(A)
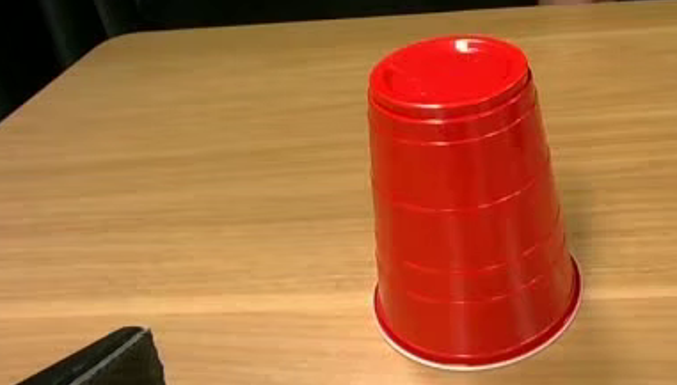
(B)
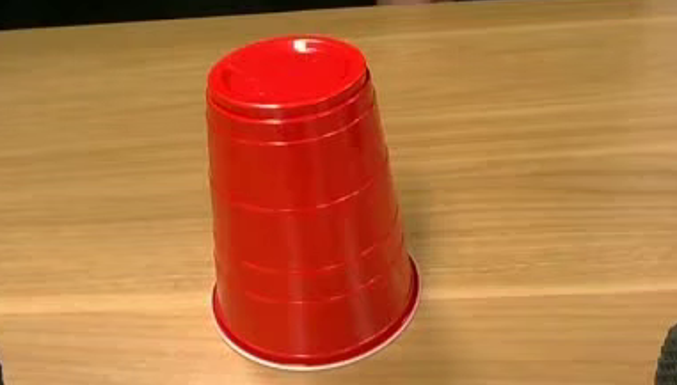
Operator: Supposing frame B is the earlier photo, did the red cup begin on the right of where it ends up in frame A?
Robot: no
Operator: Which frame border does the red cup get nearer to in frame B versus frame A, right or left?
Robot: left
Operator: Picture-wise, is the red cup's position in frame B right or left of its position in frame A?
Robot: left
